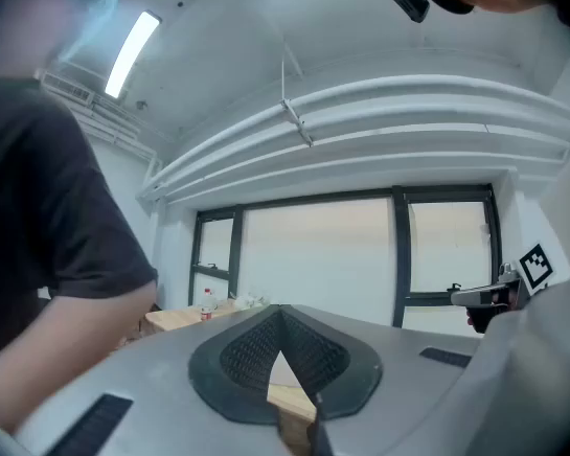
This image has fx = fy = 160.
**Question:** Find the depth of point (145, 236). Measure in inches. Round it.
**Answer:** It's roughly 84 inches from the lens.

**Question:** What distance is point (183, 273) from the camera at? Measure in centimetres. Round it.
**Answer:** 197 centimetres or so.

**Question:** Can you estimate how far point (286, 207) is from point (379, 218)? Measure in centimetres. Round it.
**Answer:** 88 centimetres or so.

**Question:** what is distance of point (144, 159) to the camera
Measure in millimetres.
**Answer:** 2001 millimetres or so.

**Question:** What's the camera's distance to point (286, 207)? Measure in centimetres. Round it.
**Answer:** Maybe 163 centimetres.

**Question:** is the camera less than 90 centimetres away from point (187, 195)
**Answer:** no

